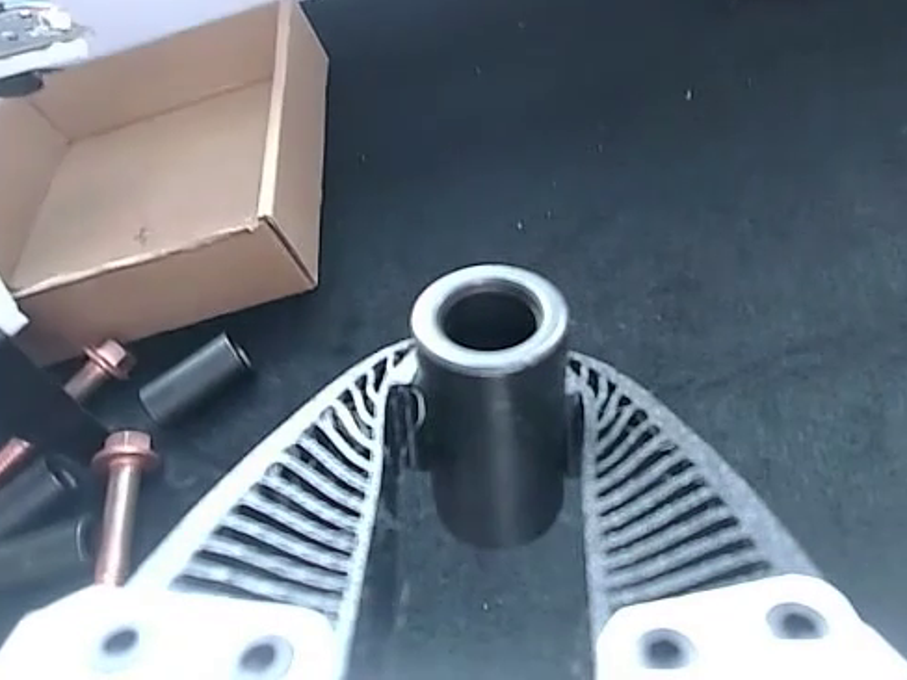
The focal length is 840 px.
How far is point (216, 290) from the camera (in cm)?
30.9
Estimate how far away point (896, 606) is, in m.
0.197
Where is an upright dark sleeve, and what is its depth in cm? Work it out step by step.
Pixel: (491, 430)
Opposite edges: (426, 407), (567, 405)
Apparent span = √((567 − 426)² + (407 − 405)²) = 141 px
Physical span ≈ 1.9 cm
Depth = focal length × physical span ÷ apparent span = 840 × 1.9 ÷ 141 = 11.3 cm
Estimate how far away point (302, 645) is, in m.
0.073
